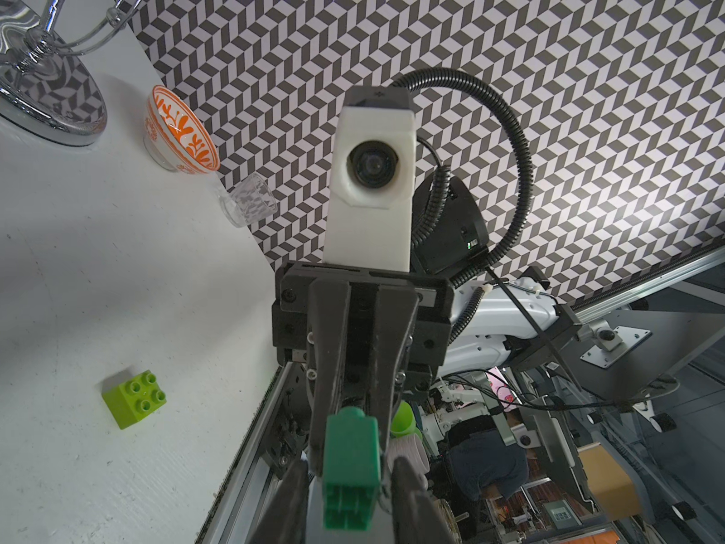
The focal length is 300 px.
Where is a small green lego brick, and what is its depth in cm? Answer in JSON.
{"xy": [135, 397], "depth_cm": 24.8}
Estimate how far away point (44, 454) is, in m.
0.197
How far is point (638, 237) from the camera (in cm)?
62.9
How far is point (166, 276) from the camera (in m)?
0.365
